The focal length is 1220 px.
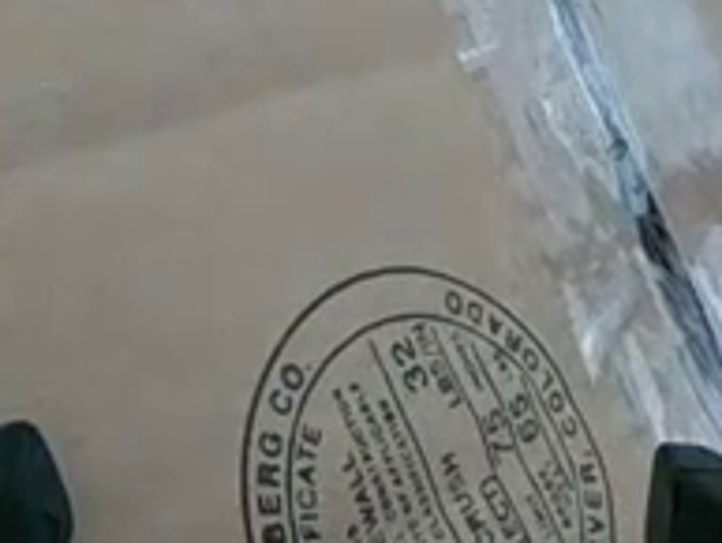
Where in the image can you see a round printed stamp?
(450, 511)

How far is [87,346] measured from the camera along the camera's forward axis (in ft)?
0.373

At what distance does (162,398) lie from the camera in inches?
4.61

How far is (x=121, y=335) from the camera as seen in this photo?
116 millimetres

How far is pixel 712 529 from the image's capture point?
0.314ft

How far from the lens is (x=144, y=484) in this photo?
0.374ft

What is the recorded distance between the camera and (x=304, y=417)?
0.127 metres
